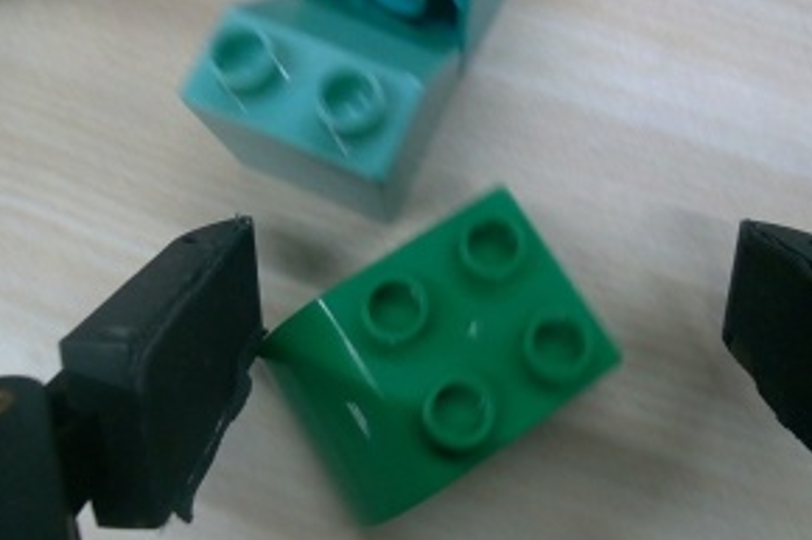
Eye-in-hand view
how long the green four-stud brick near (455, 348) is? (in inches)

1.6

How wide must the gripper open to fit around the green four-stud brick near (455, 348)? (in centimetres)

2.9

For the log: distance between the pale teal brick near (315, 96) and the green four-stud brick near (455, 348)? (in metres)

0.039

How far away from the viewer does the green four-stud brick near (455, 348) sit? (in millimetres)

82

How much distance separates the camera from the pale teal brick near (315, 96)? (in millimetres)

81

